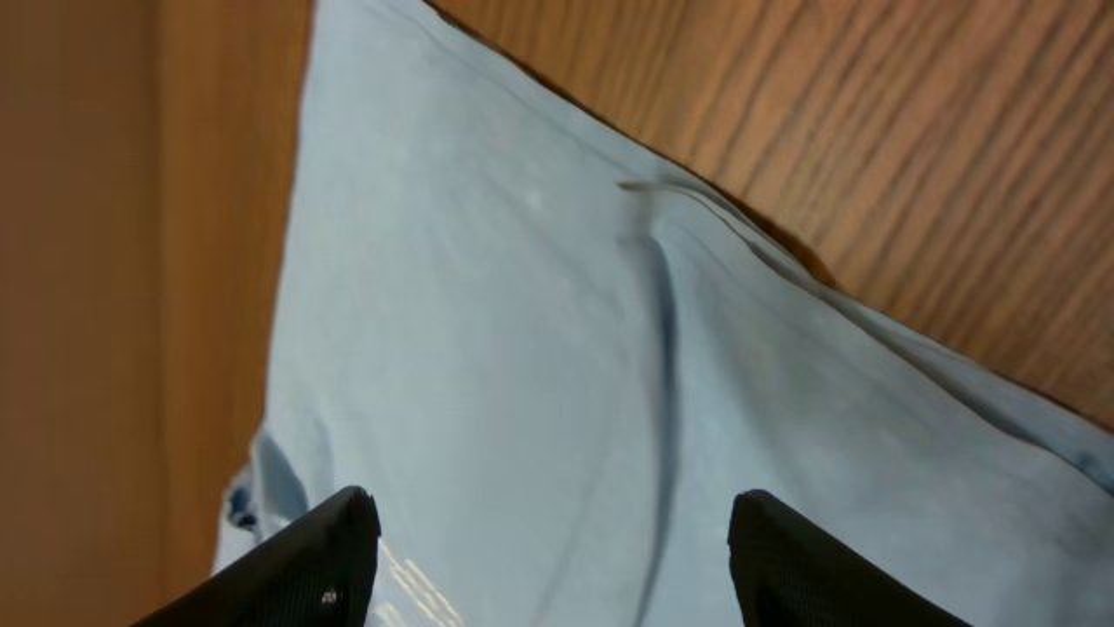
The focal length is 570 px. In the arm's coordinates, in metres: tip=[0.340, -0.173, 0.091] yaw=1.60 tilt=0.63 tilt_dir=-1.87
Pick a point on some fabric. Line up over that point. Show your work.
Fabric: pixel (570, 364)
Where the gripper would land: (737, 364)
Offset right in the picture ≈ -0.062 m
Offset up in the picture ≈ -0.013 m
Picture right, in the arm's axes = (cos(yaw), sin(yaw)) = (cos(1.60), sin(1.60)) = (-0.029, 1.000)
Picture up, in the arm's axes = (-sin(yaw), cos(yaw)) = (-1.000, -0.029)
Move = offset right * picture right + offset up * picture up = -0.062 * (-0.029, 1.000) + (-0.013) * (-1.000, -0.029) = (0.015, -0.062) m
Goal = tip + move = (0.340, -0.173) + (0.015, -0.062) = (0.355, -0.235) m
Length of the move = sqrt(0.015^2 + (-0.062)^2) = 0.064 m
Lined up already (within 0.02 m)? 0.064 >= 0.02, so no
